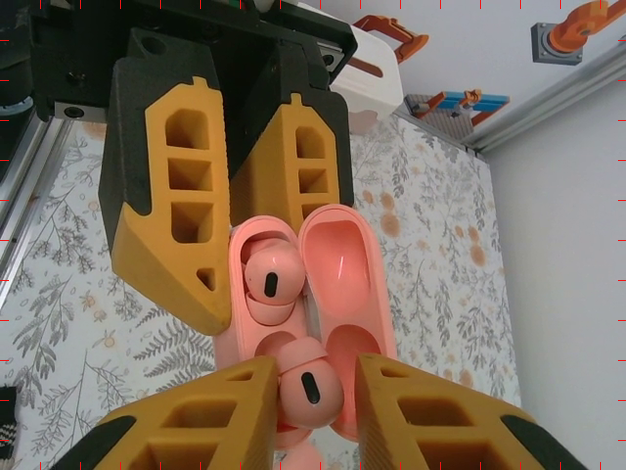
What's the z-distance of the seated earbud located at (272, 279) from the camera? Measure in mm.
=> 95 millimetres
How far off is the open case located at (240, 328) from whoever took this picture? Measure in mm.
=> 97 millimetres
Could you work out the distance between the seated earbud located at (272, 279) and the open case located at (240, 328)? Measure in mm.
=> 16 millimetres
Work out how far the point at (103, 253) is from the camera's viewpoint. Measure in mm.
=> 377 millimetres
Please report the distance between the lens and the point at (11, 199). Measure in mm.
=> 351 millimetres
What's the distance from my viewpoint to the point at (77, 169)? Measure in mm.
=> 389 millimetres
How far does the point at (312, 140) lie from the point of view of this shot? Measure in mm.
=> 122 millimetres
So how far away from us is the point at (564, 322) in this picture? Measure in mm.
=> 638 millimetres
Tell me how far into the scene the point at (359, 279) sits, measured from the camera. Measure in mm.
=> 101 millimetres
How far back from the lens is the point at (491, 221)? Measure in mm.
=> 746 millimetres
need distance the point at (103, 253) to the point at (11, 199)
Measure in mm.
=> 91 millimetres
